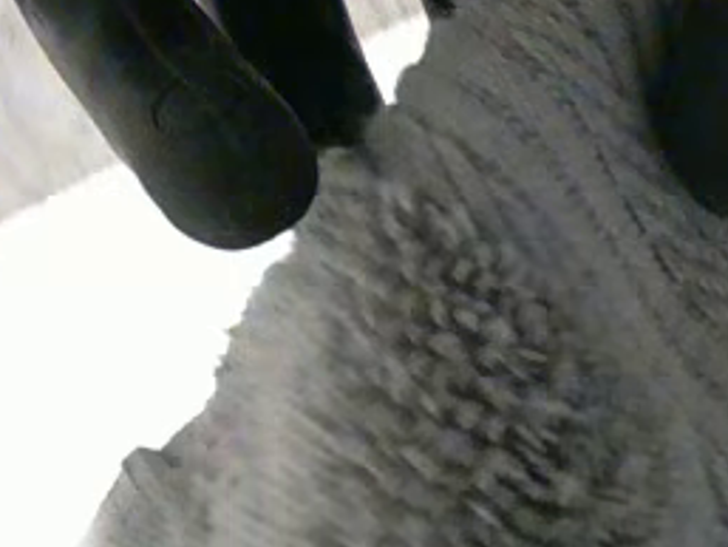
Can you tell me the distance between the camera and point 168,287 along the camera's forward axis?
0.536 meters

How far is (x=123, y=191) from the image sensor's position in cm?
66.3

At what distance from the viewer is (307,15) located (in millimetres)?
149

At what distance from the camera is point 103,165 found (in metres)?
0.699

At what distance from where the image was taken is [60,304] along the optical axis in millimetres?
570

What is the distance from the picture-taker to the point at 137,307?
534 mm
